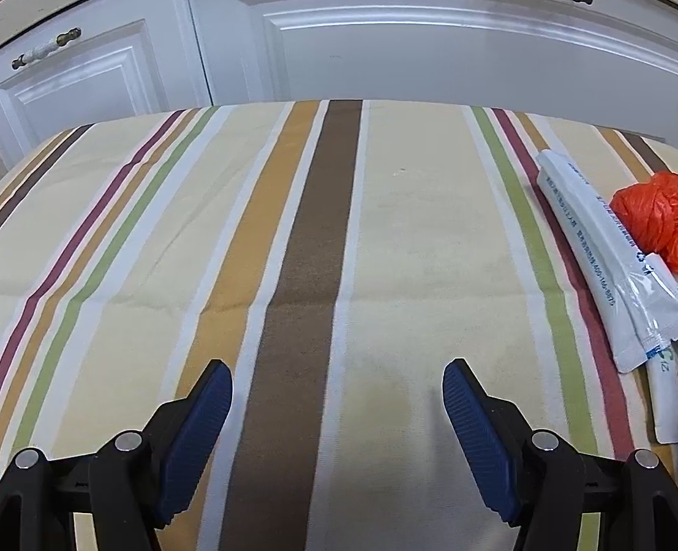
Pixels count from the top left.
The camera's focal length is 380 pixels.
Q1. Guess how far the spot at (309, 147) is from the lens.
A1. 0.263m

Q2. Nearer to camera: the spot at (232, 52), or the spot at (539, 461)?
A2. the spot at (539, 461)

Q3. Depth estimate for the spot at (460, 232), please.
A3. 0.194m

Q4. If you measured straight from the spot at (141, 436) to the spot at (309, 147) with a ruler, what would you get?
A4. 0.231m

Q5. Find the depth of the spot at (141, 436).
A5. 0.074m

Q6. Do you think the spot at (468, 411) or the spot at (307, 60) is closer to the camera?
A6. the spot at (468, 411)

